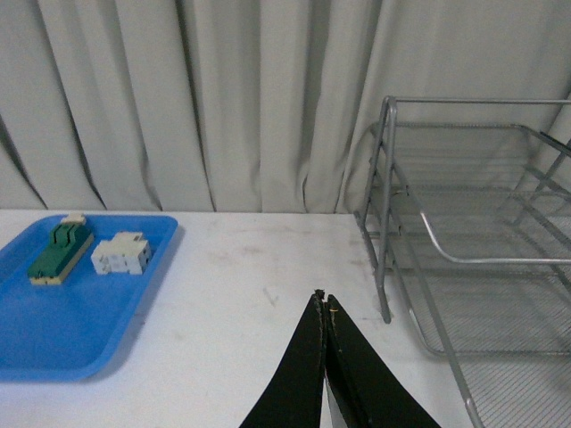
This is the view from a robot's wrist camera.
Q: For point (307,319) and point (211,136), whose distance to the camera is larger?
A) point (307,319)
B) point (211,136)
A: B)
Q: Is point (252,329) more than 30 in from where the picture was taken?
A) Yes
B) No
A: B)
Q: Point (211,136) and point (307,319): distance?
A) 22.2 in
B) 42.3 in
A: A)
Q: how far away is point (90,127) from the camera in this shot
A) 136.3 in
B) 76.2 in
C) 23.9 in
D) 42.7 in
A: C)
